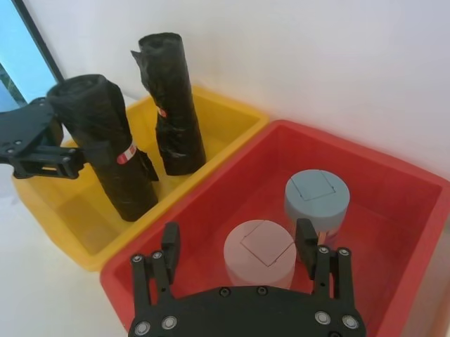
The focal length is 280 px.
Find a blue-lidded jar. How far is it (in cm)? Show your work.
Location: (317, 197)
Edge pixels: (286, 185), (345, 212)
Apparent span = √((345 - 286)² + (212 - 185)²) = 65 px
Physical span ≈ 4.9 cm
Depth = focal length × physical span / apparent span = 280 × 4.9 / 65 = 21.1 cm
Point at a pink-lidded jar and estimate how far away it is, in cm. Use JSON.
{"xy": [259, 255], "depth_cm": 18.4}
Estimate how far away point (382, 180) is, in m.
0.262
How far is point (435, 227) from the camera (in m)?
0.201
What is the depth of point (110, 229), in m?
0.311
